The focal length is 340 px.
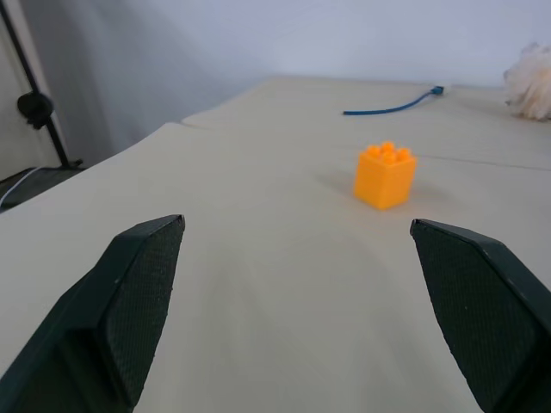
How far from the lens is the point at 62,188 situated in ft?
1.00

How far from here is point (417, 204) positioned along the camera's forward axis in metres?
0.28

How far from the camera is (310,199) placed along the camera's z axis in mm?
284

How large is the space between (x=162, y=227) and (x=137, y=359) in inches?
1.24

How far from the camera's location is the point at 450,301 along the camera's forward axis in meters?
0.08

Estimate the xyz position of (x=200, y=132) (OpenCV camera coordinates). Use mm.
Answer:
(-99, -98, 446)

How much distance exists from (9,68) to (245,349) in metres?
0.95

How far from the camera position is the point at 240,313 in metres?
0.17

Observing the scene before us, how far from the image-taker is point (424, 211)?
26.6 centimetres

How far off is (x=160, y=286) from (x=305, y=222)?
178 millimetres

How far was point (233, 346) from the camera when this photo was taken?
0.15m

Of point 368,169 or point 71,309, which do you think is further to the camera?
point 368,169

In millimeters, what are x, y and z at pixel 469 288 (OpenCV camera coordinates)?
(43, 18, 75)

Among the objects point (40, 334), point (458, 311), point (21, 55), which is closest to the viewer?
point (40, 334)

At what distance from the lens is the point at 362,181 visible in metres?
0.28

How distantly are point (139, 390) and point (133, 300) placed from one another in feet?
0.07

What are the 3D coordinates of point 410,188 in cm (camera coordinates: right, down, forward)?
(11.9, -1.7, 30.0)

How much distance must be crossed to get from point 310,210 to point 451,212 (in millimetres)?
111

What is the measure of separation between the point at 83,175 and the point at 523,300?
358 millimetres

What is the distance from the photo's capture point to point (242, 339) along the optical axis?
0.16 meters

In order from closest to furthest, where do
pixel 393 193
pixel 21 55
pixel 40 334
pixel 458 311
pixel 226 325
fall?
1. pixel 40 334
2. pixel 458 311
3. pixel 226 325
4. pixel 393 193
5. pixel 21 55

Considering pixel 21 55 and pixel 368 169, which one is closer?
pixel 368 169

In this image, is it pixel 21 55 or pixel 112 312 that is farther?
pixel 21 55
